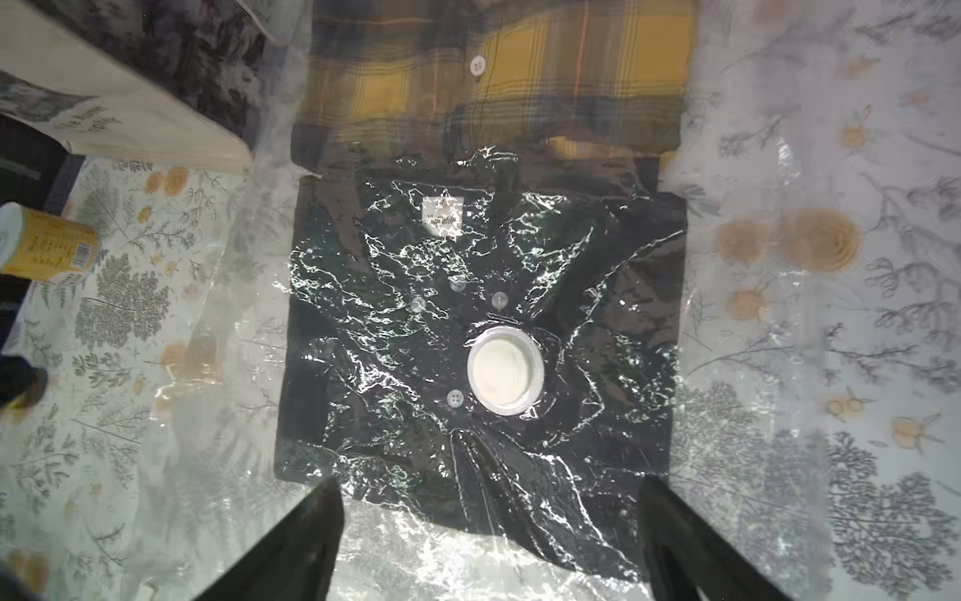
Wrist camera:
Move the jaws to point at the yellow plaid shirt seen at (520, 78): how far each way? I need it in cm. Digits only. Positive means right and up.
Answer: +2.2, +11.3
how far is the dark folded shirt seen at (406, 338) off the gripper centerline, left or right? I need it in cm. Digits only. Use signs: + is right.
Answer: -5.5
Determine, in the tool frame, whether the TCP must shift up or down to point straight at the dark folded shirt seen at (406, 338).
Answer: down
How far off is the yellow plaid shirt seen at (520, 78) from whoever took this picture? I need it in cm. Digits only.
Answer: 23.2
